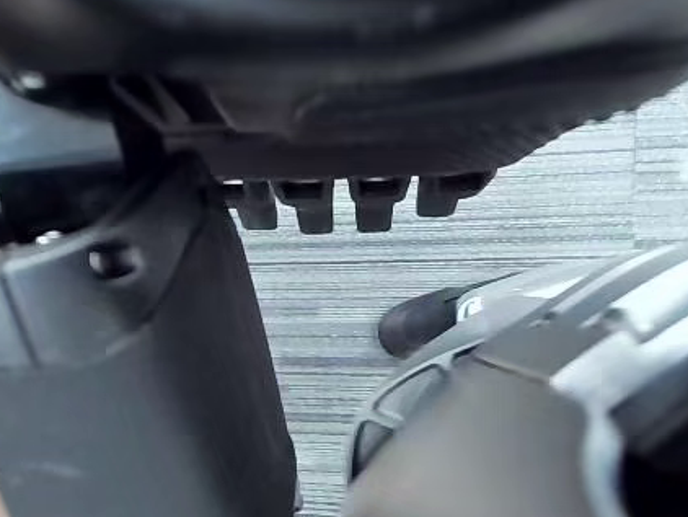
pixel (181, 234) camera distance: 5.2 cm
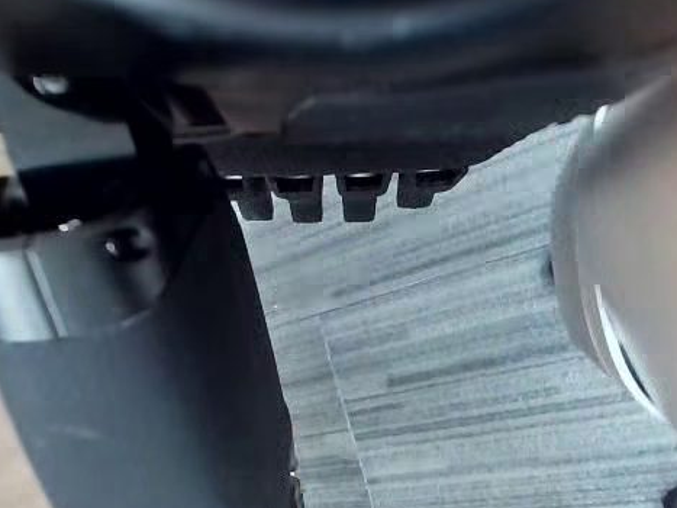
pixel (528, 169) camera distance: 57.1 cm
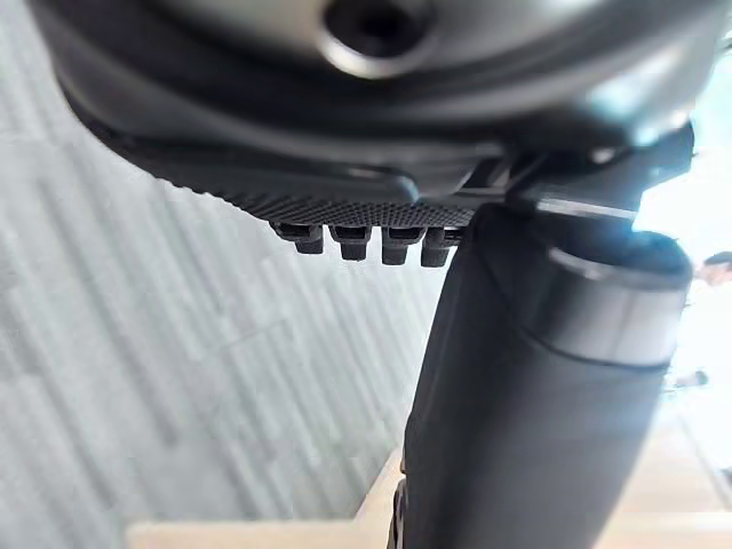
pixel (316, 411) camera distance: 103.1 cm
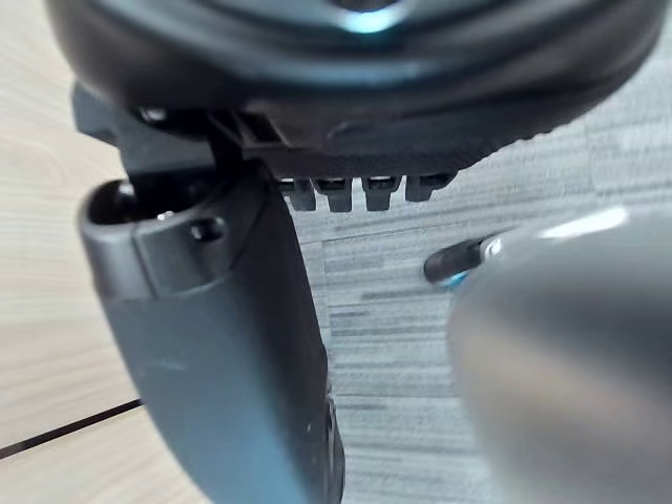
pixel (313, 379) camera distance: 7.0 cm
